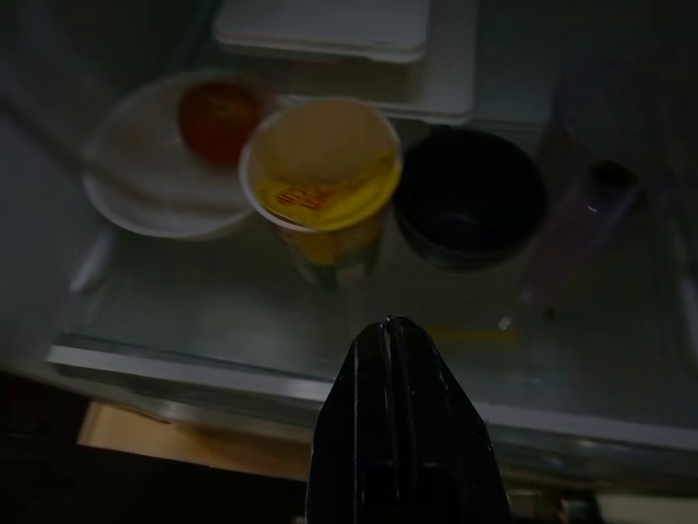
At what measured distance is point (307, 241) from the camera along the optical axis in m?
0.26

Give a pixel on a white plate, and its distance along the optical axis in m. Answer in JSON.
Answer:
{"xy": [141, 181], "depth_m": 0.349}

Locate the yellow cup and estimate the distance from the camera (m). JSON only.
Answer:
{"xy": [322, 175], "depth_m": 0.303}

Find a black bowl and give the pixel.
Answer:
(469, 197)

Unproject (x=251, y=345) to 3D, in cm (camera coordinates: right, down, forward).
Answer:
(-7.0, 6.6, 32.0)

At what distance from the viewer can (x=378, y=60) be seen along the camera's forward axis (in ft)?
0.99

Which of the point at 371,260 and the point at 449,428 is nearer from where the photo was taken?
the point at 449,428

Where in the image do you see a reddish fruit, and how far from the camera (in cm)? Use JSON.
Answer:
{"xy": [213, 119], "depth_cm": 34.6}

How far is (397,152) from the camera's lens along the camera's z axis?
253mm

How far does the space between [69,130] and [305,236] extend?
20.1cm

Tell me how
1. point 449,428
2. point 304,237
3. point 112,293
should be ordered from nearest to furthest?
point 449,428 < point 304,237 < point 112,293

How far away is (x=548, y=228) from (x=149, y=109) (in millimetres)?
317

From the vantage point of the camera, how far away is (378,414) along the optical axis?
7.4cm

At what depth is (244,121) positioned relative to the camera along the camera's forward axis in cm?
34.8

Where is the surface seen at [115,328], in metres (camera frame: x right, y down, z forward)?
(-0.174, 0.055, 0.330)

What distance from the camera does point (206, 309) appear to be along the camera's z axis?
0.34 meters

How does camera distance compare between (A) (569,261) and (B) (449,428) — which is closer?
(B) (449,428)

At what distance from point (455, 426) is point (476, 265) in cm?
22.6

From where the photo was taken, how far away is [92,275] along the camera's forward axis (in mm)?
342

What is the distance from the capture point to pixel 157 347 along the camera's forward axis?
1.054ft
